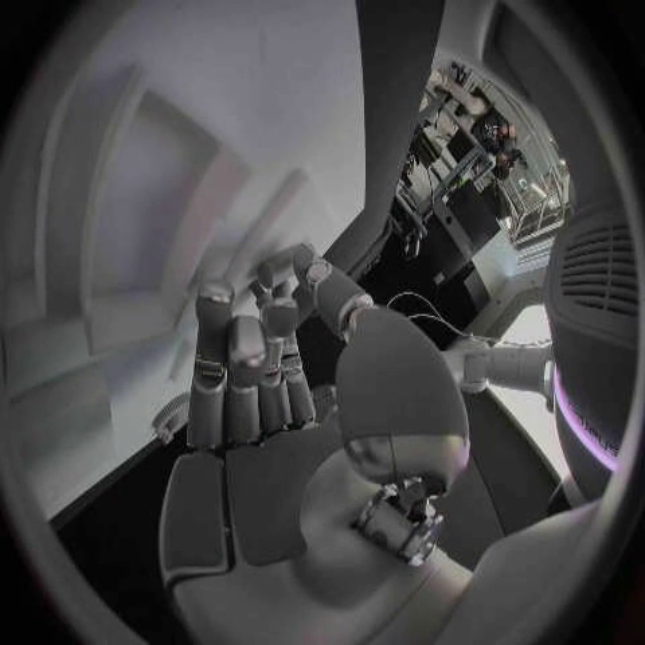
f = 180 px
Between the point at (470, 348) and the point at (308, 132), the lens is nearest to the point at (308, 132).
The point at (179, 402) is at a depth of 173 millimetres.
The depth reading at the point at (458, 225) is 818 millimetres.
